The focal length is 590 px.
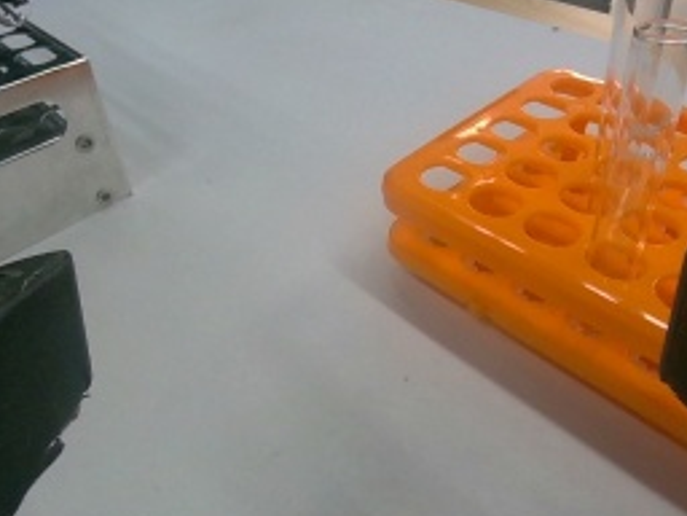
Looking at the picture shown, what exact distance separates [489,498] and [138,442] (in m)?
0.116

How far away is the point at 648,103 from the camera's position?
0.150 metres

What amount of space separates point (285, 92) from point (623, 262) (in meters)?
0.252

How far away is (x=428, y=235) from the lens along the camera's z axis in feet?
0.715

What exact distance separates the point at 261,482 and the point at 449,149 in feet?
0.460

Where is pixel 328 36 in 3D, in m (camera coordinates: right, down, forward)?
(-0.011, -0.164, 0.437)

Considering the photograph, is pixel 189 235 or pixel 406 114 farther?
pixel 406 114

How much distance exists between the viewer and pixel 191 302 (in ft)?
0.795

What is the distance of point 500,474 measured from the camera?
0.597ft

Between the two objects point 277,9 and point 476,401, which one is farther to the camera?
point 277,9

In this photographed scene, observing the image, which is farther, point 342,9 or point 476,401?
point 342,9

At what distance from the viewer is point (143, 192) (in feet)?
0.985

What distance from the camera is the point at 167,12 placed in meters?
0.484

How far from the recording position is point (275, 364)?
21.7cm

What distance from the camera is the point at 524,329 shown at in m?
0.201

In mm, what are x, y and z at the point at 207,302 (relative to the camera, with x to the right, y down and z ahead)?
(-57, 19, 242)

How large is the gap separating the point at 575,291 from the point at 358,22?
33.8 centimetres
